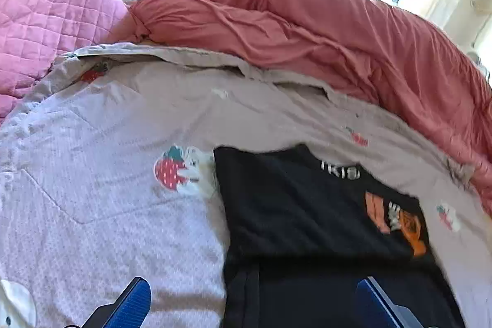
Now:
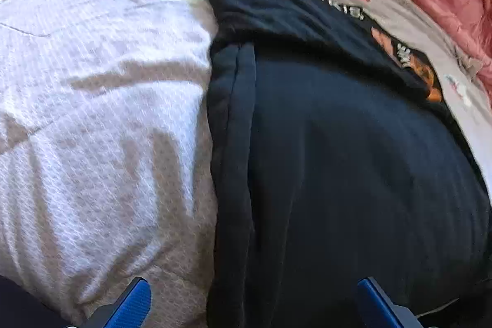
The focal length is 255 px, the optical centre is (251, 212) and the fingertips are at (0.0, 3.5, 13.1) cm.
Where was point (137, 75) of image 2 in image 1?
[170, 304]
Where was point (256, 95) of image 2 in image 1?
out of view
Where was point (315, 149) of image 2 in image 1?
out of view
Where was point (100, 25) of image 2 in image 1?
[129, 226]
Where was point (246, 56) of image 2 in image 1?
[252, 285]
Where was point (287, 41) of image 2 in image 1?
[286, 258]
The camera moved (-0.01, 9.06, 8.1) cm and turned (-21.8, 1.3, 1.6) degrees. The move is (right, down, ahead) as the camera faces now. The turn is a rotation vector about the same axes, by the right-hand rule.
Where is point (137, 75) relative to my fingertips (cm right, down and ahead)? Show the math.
Match in image 1: (170, 304)
Lens distortion: too large to triangulate
Depth ≈ 13.8 cm
Right of the camera ≈ -7.5 cm
Down from the camera ≈ -9.0 cm
From the fingertips = (right, down, depth) - fingertips = (-7.5, -9.0, 13.8) - (0.0, 3.5, 13.1) = (-7.5, -12.5, 0.7) cm
Is that point where the fingertips would close? no
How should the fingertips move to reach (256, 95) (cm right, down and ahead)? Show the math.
Match in image 1: out of view, so can't triangulate
Depth ≈ 14.8 cm
Right of the camera ≈ 0.3 cm
Down from the camera ≈ -7.4 cm
From the fingertips = (right, down, depth) - fingertips = (0.3, -7.4, 14.8) - (0.0, 3.5, 13.1) = (0.3, -10.9, 1.7) cm
Is that point where the fingertips would close? no
